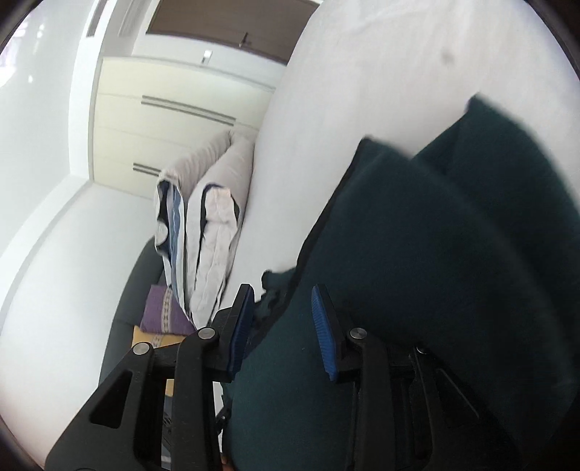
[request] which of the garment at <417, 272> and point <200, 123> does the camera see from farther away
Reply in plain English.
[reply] Given the garment at <417, 272> and point <200, 123>, the farther one from the lens is point <200, 123>.
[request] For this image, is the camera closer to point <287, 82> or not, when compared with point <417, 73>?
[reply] no
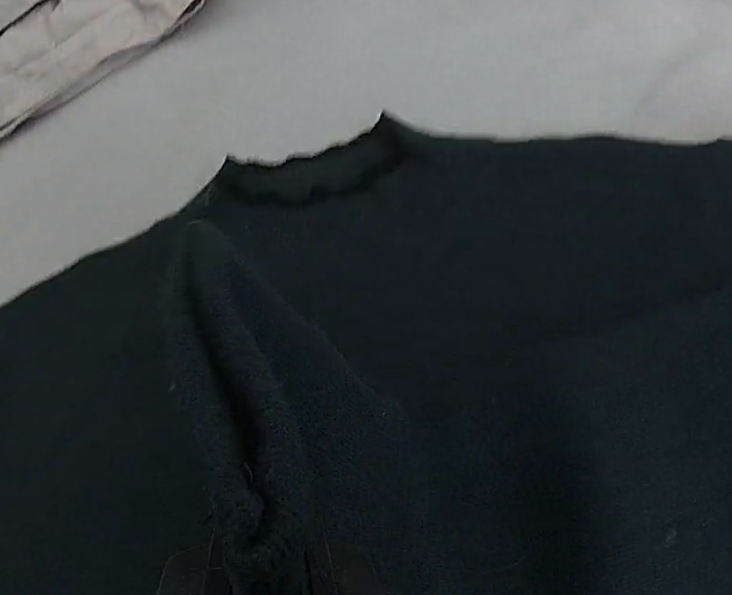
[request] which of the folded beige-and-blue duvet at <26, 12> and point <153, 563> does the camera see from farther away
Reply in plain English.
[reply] Given the folded beige-and-blue duvet at <26, 12> and point <153, 563>, the farther one from the lens is the folded beige-and-blue duvet at <26, 12>.
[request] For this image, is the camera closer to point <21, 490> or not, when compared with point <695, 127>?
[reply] yes
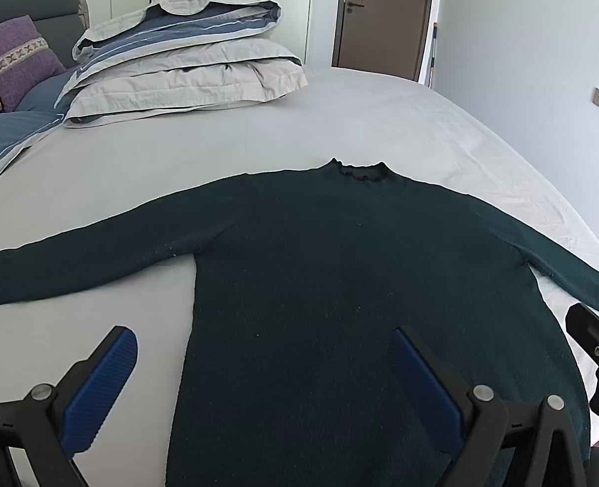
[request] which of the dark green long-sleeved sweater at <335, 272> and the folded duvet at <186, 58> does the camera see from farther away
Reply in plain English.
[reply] Given the dark green long-sleeved sweater at <335, 272> and the folded duvet at <186, 58>, the farther one from the lens is the folded duvet.
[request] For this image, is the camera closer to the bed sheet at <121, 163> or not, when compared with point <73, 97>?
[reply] yes
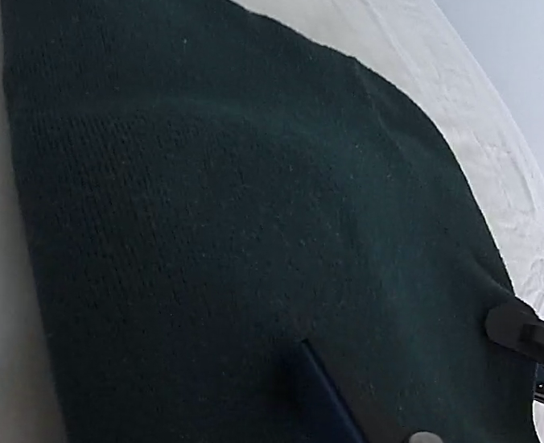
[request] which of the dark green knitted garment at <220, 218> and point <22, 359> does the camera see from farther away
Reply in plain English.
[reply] Given the dark green knitted garment at <220, 218> and point <22, 359>, the farther one from the lens is the dark green knitted garment at <220, 218>.
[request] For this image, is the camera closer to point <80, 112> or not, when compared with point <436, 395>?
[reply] yes
